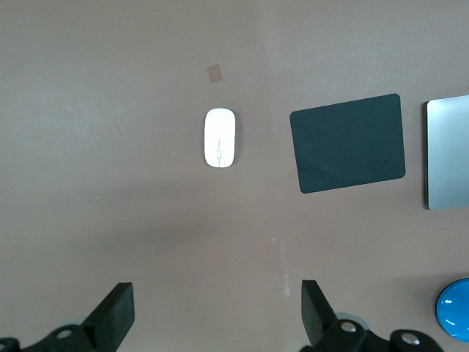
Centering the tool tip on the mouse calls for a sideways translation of 0.025 m to the left.
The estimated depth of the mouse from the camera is 0.540 m.
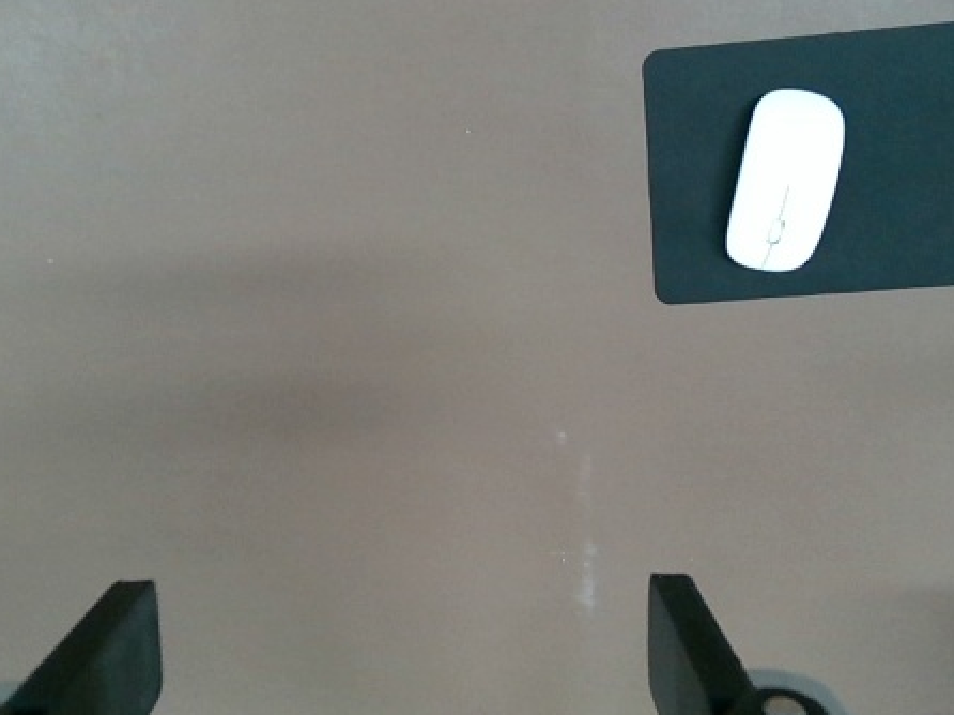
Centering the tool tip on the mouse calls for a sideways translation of 0.210 m to the right.
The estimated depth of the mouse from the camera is 0.497 m.
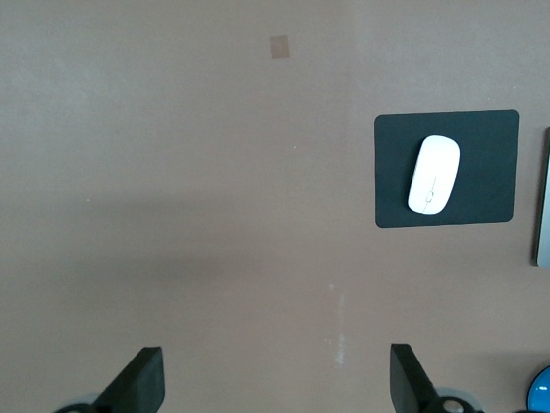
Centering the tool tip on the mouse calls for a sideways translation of 0.197 m to the right.
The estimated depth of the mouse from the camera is 0.525 m.
